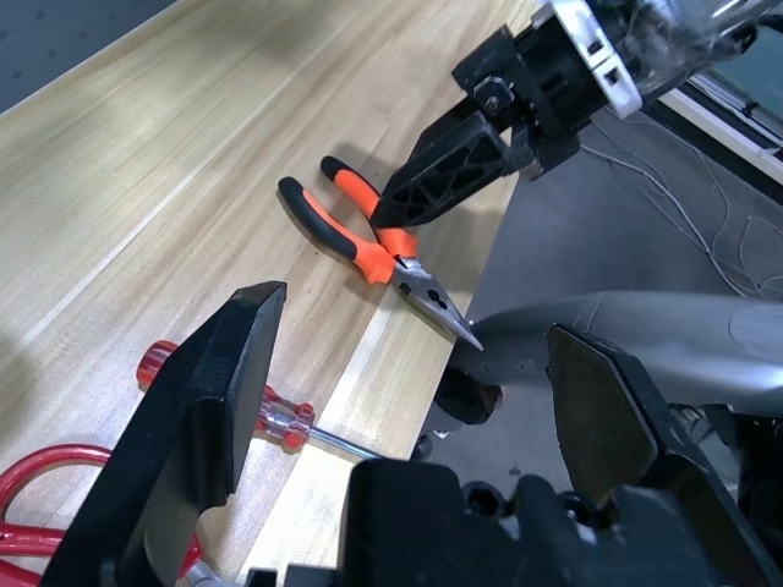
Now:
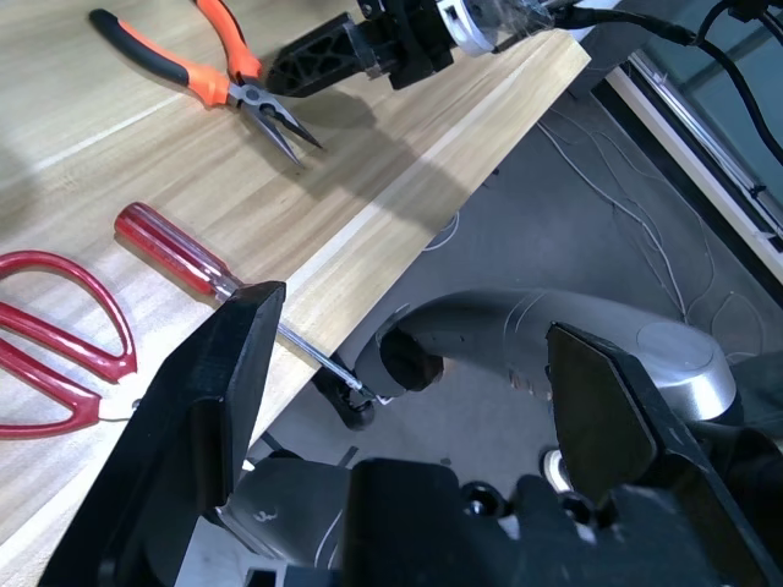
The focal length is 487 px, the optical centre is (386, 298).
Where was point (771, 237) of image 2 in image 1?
[776, 152]
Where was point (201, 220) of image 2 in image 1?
hidden
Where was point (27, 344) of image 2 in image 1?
hidden
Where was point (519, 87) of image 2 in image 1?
hidden
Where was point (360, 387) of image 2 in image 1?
hidden
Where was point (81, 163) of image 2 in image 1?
[75, 318]
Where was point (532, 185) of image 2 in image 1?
hidden
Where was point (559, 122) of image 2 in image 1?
hidden
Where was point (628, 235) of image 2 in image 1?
[632, 188]
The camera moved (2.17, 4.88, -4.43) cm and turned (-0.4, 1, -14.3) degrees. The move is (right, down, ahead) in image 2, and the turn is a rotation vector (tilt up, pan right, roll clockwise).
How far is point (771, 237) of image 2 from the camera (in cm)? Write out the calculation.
Same point in image 1: (776, 152)
Lens distortion: too large to triangulate
Estimated depth: about 189.5 cm
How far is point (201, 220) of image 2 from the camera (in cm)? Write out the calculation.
Same point in image 1: hidden, so can't triangulate
Estimated depth: about 30.2 cm
